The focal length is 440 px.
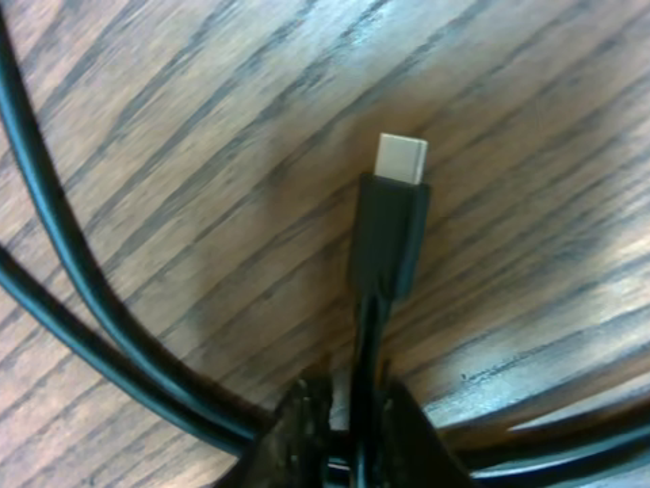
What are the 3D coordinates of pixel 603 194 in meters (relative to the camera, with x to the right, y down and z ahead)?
(0.053, -0.009, 0.079)

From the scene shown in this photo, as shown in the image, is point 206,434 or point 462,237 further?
point 206,434

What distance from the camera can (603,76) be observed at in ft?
0.241

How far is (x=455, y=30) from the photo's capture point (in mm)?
75

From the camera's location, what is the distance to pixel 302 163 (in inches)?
3.39

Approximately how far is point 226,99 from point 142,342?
0.057 meters

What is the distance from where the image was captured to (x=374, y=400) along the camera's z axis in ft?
0.298

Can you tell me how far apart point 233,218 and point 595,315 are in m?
0.076

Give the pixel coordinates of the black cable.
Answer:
[73, 254]

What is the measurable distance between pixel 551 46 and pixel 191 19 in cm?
6.5

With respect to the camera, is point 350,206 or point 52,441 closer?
point 350,206

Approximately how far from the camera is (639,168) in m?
0.076

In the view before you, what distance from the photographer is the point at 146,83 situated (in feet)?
0.286

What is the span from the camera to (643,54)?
0.071 metres

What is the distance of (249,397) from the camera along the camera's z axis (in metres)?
0.103

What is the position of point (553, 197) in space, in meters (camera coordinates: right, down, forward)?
(0.044, -0.009, 0.080)

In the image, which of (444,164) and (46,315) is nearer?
(444,164)

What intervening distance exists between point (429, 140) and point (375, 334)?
0.038 metres
